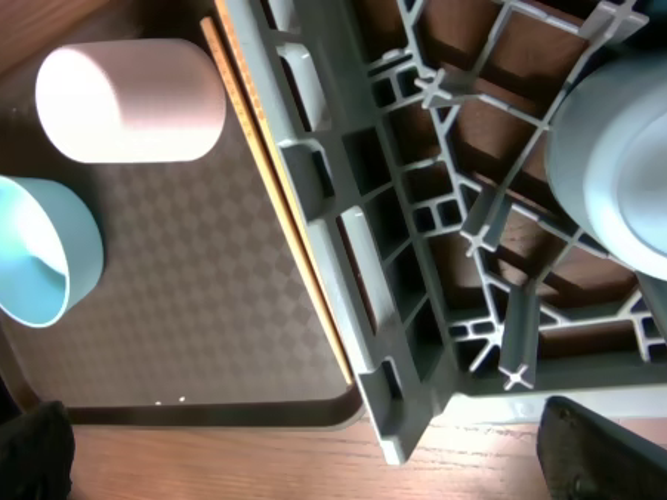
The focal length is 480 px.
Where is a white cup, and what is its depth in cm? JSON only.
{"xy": [129, 93], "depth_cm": 23.5}
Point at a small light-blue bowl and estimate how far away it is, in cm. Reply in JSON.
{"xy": [30, 228], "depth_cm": 40.4}
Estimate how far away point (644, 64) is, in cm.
14.8
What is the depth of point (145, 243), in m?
0.361
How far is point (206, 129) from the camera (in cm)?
28.8
